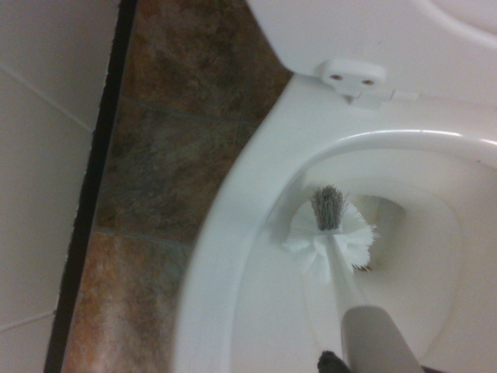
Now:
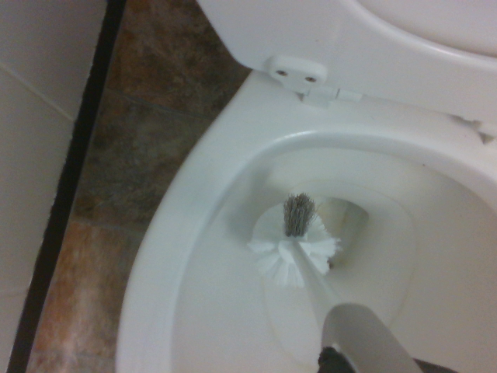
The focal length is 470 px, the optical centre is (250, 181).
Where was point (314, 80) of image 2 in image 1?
[372, 83]
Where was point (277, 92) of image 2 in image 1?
[322, 96]
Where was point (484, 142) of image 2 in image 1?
out of view
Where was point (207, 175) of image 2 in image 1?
[255, 187]
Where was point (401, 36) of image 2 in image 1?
[473, 33]
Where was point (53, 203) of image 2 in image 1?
[76, 217]
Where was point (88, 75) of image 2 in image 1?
[104, 84]
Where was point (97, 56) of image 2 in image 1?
[111, 63]
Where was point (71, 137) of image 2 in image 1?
[90, 149]
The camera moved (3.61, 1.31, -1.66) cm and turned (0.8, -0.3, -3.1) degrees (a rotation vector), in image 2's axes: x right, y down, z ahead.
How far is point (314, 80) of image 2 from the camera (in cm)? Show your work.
Match in image 1: (372, 83)
Lens distortion: small
Corrected for the turn = (372, 83) rotated by (-0.8, 0.3, 3.1) degrees = (379, 96)
Disparity in x = 379 - 314 = 65 px
Pixels from centre = 379 - 250 = 129 px
Depth = (focal length · move right - pixels from centre · move ahead) / disparity = (470 · 3.61 - 129 · (-1.66)) / 65 = (1696.7 - (-214.14)) / 65 = 1910.84 / 65 = 29.4 cm
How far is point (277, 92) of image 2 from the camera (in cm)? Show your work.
Match in image 1: (322, 96)
Lens distortion: small
Corrected for the turn = (322, 96) rotated by (-0.8, 0.3, 3.1) degrees = (329, 107)
Disparity in x = 329 - 277 = 52 px
Pixels from centre = 329 - 250 = 79 px
Depth = (focal length · move right - pixels from centre · move ahead) / disparity = (470 · 3.61 - 79 · (-1.66)) / 52 = (1696.7 - (-131.14)) / 52 = 1827.84 / 52 = 35.2 cm
